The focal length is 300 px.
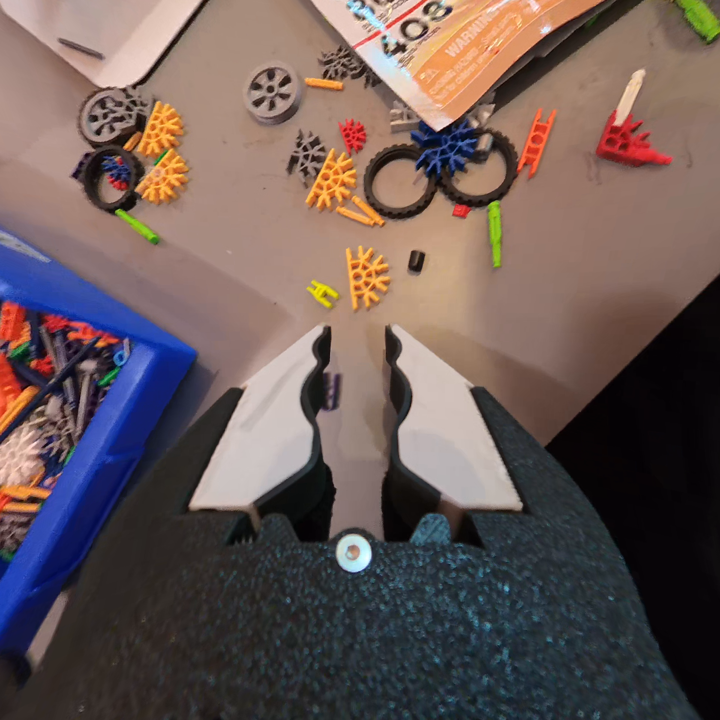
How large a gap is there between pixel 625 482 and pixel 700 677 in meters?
0.087

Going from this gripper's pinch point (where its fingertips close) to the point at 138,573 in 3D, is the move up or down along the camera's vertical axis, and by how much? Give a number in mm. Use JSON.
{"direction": "down", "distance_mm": 52}

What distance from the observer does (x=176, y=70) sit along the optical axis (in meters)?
0.216

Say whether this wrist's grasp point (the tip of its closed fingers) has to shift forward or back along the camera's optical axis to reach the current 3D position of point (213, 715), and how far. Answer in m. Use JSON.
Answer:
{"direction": "back", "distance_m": 0.115}

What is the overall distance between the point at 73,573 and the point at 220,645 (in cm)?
25.3

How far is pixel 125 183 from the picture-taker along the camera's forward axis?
210mm

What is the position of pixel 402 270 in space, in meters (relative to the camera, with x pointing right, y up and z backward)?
(0.026, 0.054, -0.183)

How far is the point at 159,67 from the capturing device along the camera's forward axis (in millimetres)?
218

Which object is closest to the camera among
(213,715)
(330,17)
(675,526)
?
(213,715)

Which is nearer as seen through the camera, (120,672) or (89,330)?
(120,672)

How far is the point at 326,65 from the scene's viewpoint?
0.199m

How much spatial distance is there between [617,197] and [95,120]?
0.351 meters

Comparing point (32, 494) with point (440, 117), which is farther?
point (32, 494)

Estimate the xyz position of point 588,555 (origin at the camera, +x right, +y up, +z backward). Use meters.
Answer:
(0.041, -0.035, -0.054)

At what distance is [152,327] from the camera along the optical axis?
18.2 cm

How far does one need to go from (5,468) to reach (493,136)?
1.194 ft

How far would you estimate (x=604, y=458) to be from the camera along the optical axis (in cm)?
16.2

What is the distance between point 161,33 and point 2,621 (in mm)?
367

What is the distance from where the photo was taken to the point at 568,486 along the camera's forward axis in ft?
0.216

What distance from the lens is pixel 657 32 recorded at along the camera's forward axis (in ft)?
0.562

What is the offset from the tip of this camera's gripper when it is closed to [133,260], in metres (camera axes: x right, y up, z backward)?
(-0.157, 0.054, -0.058)

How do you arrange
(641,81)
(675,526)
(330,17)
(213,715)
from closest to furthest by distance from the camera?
(213,715) < (675,526) < (641,81) < (330,17)

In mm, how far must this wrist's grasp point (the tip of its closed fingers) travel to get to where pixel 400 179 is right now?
105

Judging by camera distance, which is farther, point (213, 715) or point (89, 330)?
point (89, 330)

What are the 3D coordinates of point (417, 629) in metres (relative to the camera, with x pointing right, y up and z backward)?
(0.008, -0.038, -0.043)

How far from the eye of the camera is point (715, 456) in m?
0.137

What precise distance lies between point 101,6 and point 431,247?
309mm
